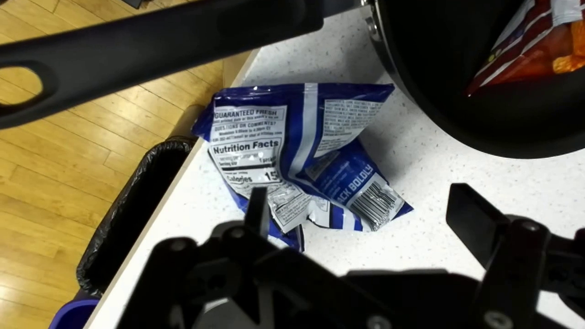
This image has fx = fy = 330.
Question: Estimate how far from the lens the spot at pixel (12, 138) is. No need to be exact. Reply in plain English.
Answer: The range from the camera to the spot at pixel (12, 138) is 101 centimeters.

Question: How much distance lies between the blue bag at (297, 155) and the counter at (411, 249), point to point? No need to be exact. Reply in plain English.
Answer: From the blue bag at (297, 155) to the counter at (411, 249) it is 19 centimeters.

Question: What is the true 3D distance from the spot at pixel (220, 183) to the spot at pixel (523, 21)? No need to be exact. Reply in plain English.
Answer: The spot at pixel (523, 21) lies at a distance from the spot at pixel (220, 183) of about 24 centimeters.

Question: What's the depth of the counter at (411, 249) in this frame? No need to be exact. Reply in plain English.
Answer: The counter at (411, 249) appears at a camera distance of 32 centimeters.

